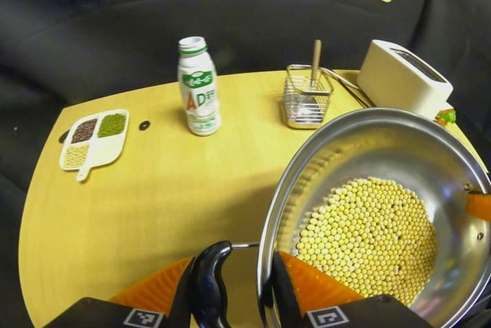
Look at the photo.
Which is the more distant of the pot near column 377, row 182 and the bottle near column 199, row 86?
The bottle.

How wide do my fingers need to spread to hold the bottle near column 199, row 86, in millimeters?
59 millimeters.

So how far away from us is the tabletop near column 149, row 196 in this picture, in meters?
0.347 meters.

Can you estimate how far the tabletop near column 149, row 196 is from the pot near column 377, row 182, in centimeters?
33.3 centimeters.

